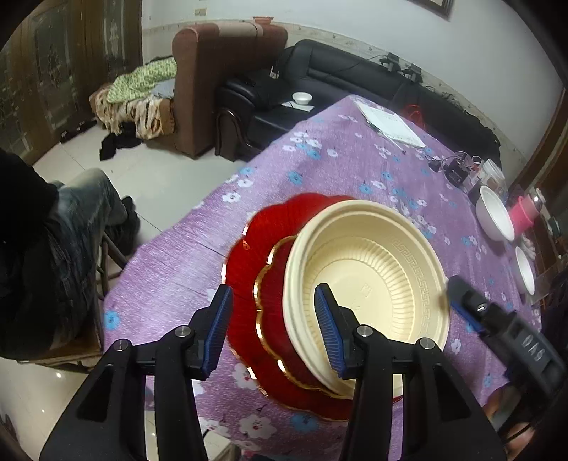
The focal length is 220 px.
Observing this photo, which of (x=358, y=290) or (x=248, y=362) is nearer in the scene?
(x=248, y=362)

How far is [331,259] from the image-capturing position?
0.556 feet

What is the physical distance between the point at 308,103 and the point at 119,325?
150.4 cm

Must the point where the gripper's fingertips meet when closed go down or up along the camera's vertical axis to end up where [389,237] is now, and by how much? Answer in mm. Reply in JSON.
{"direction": "up", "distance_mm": 31}

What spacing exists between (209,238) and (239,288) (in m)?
0.075

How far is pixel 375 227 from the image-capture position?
0.532ft

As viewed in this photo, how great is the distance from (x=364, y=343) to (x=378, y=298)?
0.112 meters

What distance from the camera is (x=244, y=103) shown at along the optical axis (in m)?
1.062

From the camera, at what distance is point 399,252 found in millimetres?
163

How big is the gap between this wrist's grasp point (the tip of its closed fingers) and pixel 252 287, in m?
0.033

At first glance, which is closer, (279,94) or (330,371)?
(330,371)

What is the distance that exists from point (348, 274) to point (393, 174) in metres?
0.272

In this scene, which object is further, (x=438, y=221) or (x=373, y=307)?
(x=438, y=221)

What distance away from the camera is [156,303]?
0.161m

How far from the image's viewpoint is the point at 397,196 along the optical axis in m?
0.305

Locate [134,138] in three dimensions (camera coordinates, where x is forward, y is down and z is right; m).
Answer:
(1.391, -0.764, -1.123)

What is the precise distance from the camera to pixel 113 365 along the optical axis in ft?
0.168

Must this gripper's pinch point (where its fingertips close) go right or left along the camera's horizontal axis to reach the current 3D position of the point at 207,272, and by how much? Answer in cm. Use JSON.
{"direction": "left", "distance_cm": 5.8}

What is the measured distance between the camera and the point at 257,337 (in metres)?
0.138

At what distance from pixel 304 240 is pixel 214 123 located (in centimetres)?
140.2

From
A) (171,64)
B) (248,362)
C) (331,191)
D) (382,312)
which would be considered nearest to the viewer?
(248,362)

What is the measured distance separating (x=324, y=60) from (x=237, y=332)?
1.623 metres

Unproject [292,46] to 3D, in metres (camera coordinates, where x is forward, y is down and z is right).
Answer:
(1.174, -1.378, 0.144)

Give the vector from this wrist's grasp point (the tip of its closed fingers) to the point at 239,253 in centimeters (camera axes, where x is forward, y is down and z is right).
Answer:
(3.2, -2.0, -2.5)

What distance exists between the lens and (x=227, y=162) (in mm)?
1398

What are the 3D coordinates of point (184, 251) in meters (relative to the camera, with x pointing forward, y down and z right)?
(0.195, 0.017, -0.084)

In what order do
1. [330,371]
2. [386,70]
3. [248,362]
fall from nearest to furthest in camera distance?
[330,371]
[248,362]
[386,70]
